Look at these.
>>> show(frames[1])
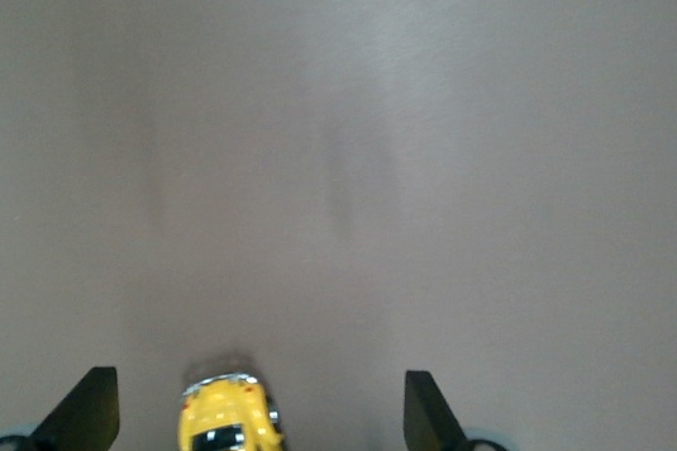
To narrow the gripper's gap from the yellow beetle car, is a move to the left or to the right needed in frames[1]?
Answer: left
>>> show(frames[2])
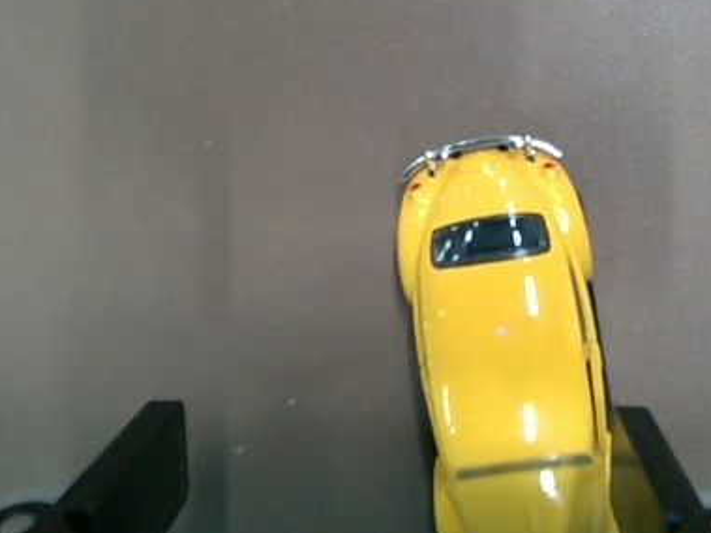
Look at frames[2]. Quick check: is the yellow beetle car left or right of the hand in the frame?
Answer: right
